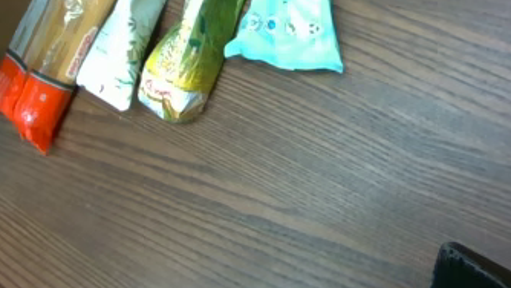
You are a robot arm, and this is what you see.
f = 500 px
1. Someone faces the lens and wants the green snack pouch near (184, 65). Starting from the teal wipes pack, which way should they reach, their right or left?
A. right B. left
A.
2. If I tell someone standing where the camera is to look left of the green snack pouch to find the teal wipes pack, is that correct advice?
A. no B. yes
A.
